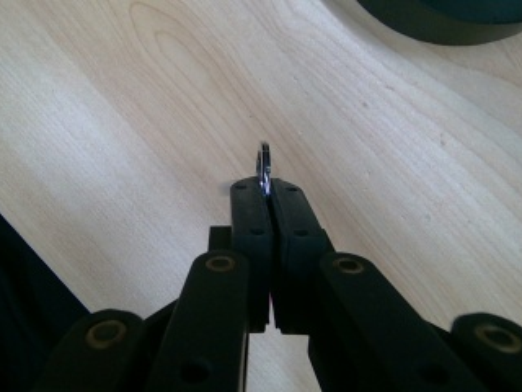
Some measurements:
estimated depth of the spot at pixel (x=447, y=99) (cm): 20.1
lens-to-spot at pixel (x=372, y=197) distance (cm): 20.2
range to the spot at pixel (x=152, y=286) (cm): 20.0
